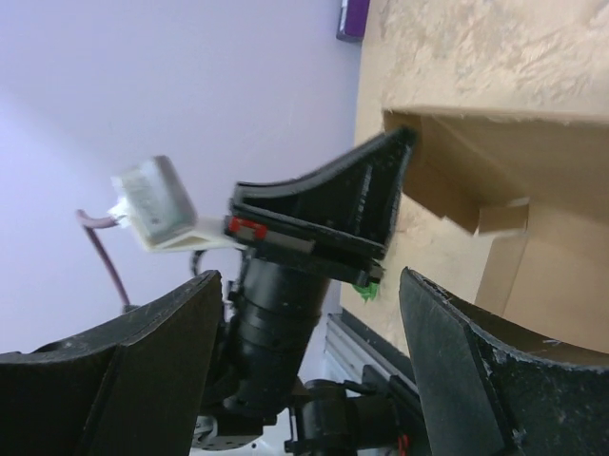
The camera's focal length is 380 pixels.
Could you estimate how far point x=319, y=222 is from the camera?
approximately 23.0 centimetres
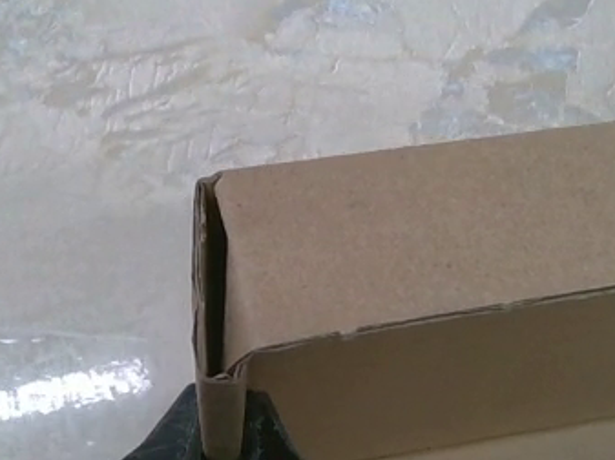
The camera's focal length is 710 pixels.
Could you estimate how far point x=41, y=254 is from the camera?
approximately 23.4 centimetres
